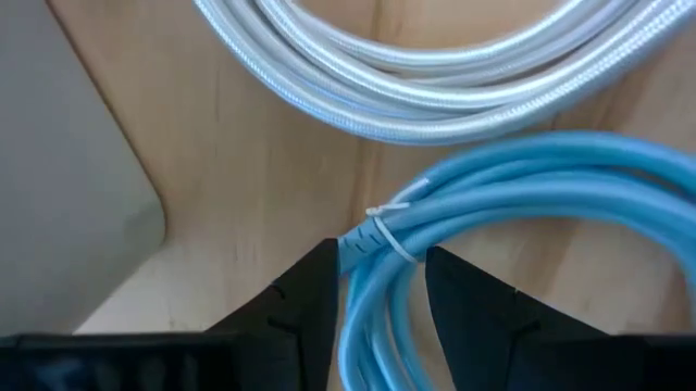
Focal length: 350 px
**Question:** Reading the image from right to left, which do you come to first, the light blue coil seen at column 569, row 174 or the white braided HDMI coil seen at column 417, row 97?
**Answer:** the light blue coil

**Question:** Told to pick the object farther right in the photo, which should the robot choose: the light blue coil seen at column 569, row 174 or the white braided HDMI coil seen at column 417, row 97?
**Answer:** the light blue coil

